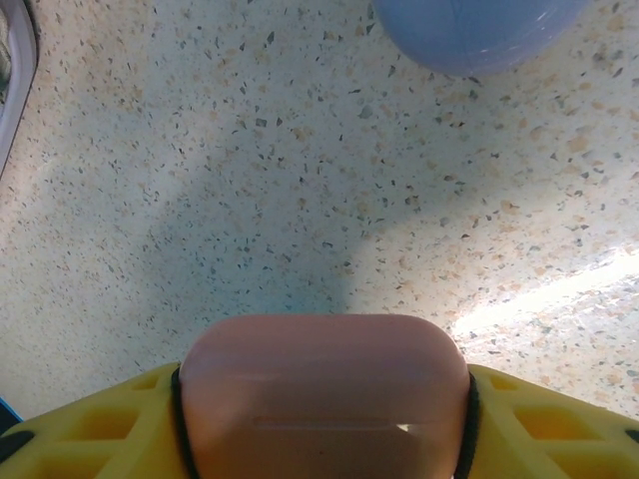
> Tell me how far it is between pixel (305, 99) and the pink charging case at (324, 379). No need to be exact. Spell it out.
Ninety-six millimetres
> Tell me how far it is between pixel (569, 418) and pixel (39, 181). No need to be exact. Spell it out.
Two hundred sixty-nine millimetres
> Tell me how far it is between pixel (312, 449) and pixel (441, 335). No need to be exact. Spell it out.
Thirty-one millimetres
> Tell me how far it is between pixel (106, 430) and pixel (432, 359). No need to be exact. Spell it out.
Fifty-seven millimetres
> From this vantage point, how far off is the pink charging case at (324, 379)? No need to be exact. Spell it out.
Sixty-five millimetres
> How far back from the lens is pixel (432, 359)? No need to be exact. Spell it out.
Sixty-eight millimetres
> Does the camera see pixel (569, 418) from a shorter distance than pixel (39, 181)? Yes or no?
Yes
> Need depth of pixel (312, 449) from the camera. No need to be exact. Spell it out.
Sixty-seven millimetres
